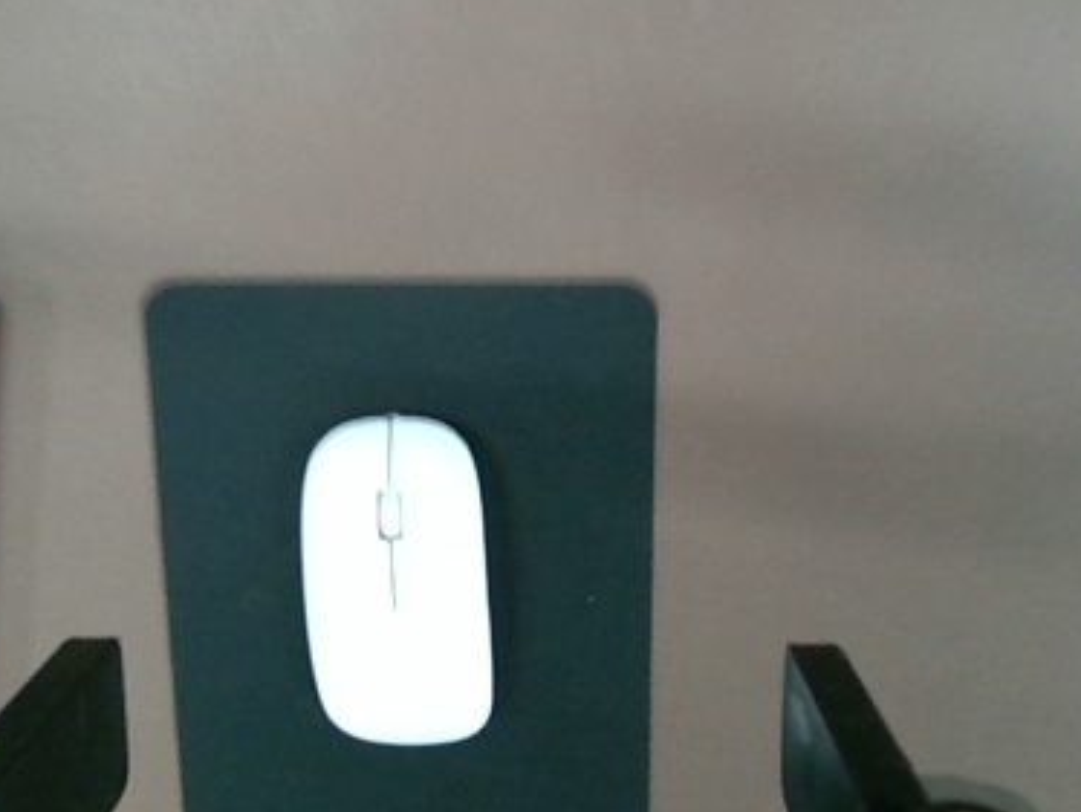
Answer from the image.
Q1. the mouse broader than 0.02 m
A1. yes

Q2. From where this photo was taken, how far away is the mouse? Report lengths in metres. Round it.
A2. 0.35 m

